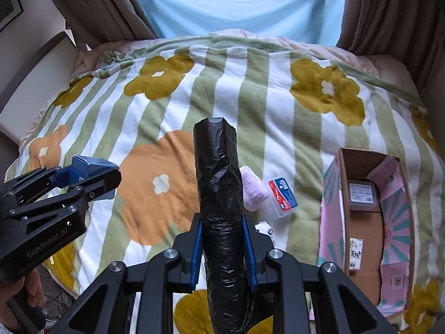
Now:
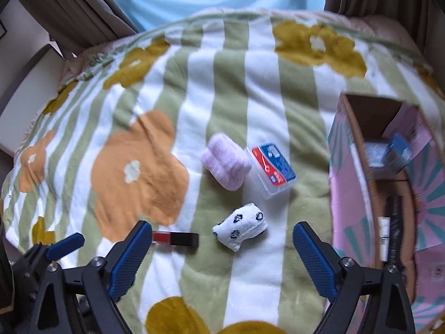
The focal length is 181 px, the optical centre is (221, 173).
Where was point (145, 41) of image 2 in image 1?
[167, 50]
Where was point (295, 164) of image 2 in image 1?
[297, 193]
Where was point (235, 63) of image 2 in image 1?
[257, 100]
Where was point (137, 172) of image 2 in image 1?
[167, 186]
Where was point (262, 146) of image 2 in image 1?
[276, 179]
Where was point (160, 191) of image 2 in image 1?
[190, 205]
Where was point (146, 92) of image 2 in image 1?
[173, 109]
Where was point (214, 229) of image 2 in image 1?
hidden
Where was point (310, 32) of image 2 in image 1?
[323, 74]
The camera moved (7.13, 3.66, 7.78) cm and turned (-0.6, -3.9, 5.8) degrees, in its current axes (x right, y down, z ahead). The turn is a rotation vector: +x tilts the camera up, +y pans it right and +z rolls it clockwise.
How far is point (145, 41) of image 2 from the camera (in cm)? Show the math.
In image 1: (167, 50)
Lens distortion: too large to triangulate
Depth by eye: about 51.9 cm
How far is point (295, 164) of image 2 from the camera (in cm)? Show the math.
In image 1: (297, 193)
Lens distortion: too large to triangulate
Depth by eye: about 26.6 cm
